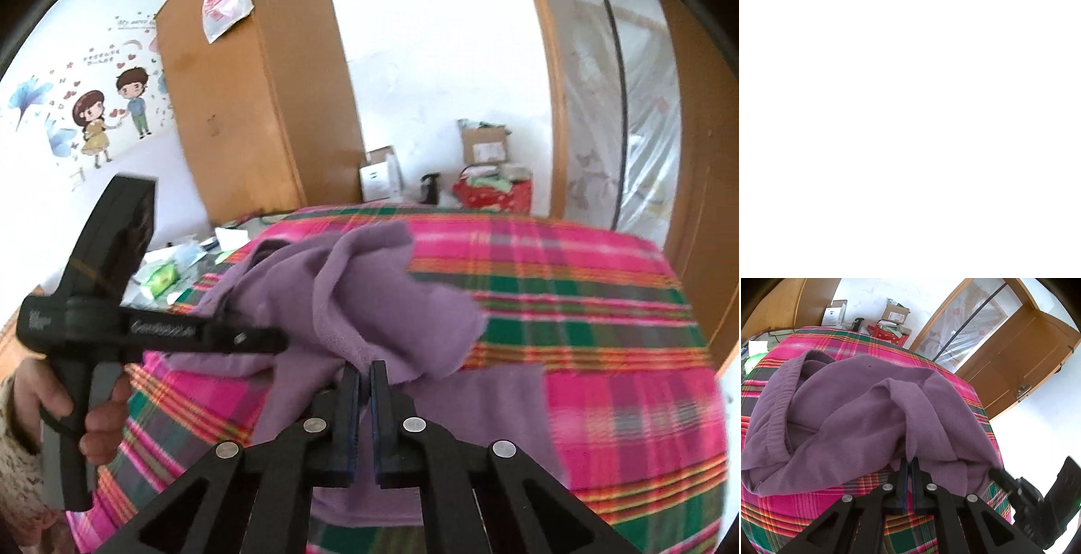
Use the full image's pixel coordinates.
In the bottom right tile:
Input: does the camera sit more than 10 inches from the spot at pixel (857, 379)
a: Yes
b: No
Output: b
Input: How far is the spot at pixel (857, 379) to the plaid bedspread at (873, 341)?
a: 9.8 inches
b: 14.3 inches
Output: a
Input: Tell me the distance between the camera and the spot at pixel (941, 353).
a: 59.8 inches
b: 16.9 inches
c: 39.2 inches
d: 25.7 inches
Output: a
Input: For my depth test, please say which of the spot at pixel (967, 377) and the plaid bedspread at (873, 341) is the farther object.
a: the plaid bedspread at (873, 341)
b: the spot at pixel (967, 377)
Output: b
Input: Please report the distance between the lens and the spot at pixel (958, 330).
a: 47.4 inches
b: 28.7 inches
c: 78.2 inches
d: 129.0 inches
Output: a
